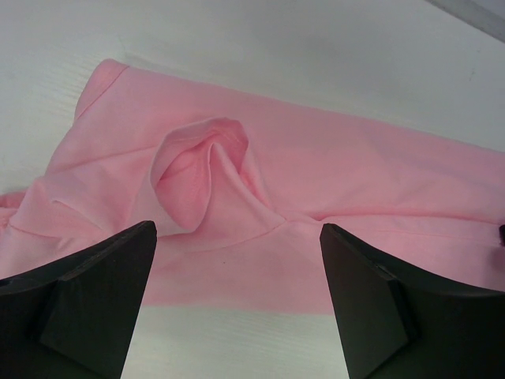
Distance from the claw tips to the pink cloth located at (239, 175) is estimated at 7.6 centimeters.
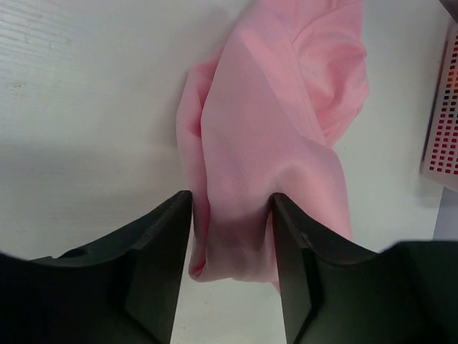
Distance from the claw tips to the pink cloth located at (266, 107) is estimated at 6.3 centimeters.
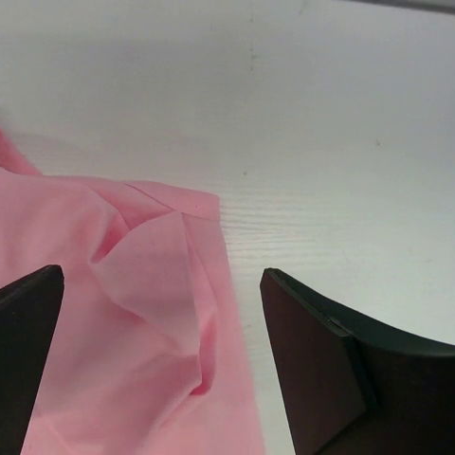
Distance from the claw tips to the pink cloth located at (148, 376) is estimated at 9.1 centimeters.
